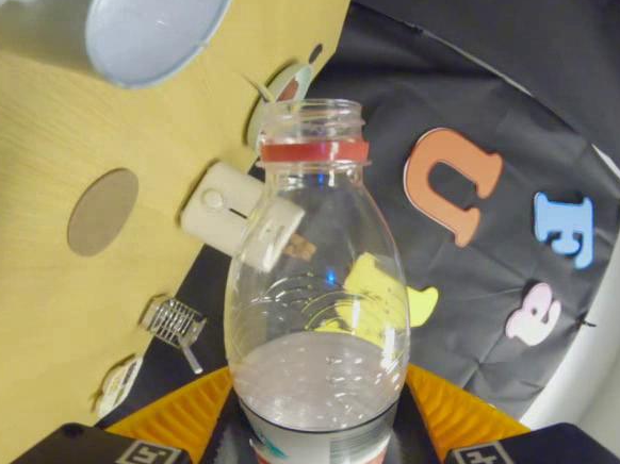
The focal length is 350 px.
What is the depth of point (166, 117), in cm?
34.5
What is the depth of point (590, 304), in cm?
109.5
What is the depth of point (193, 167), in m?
0.478
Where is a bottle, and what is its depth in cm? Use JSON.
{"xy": [315, 300], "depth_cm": 9.7}
